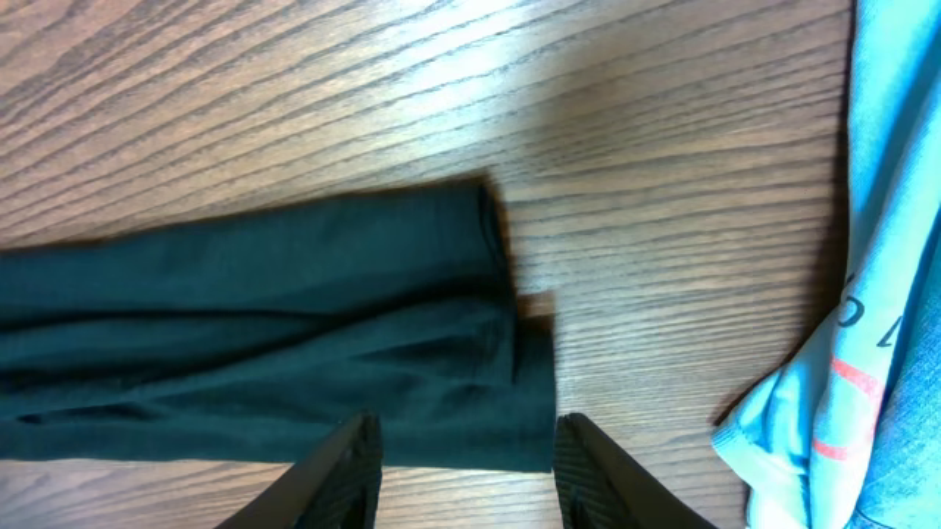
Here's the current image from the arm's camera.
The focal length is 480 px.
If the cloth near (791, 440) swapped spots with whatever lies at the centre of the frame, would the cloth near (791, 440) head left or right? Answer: Left.
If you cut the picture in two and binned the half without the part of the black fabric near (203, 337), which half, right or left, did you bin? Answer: Right.
